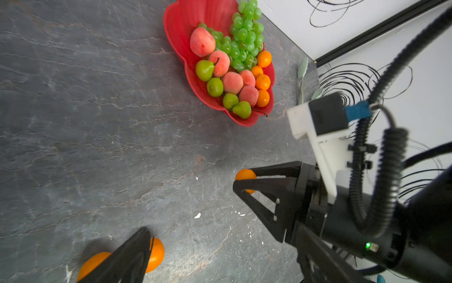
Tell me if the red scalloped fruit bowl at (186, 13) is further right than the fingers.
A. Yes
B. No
B
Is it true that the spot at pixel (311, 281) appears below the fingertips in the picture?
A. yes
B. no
A
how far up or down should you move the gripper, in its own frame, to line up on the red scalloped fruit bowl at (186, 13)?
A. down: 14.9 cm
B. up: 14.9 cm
B
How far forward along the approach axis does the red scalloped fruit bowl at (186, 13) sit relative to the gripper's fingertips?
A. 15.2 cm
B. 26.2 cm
B
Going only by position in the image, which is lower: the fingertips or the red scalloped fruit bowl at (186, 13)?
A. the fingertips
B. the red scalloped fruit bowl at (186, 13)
A
